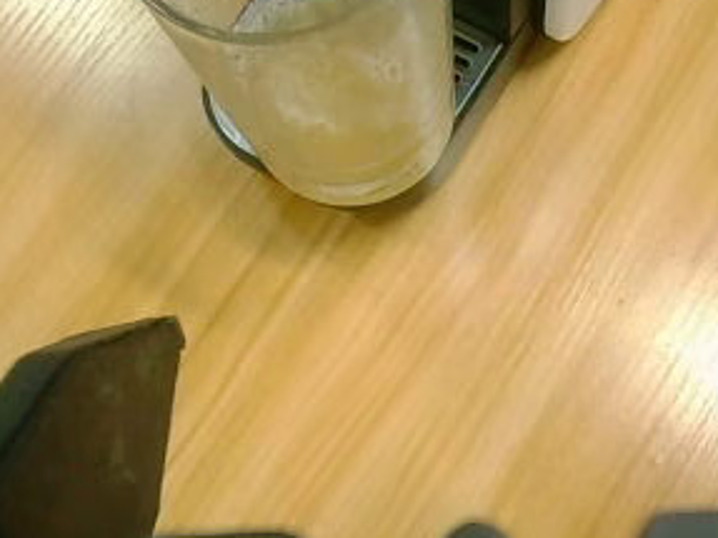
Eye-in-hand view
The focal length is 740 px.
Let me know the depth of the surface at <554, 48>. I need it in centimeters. roughly 27.3 centimeters
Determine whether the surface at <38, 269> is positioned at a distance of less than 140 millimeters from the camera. no
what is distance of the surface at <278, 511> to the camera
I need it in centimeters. roughly 23.4 centimeters
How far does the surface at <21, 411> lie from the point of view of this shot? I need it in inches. roughly 3.4 inches
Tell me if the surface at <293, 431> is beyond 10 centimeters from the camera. yes
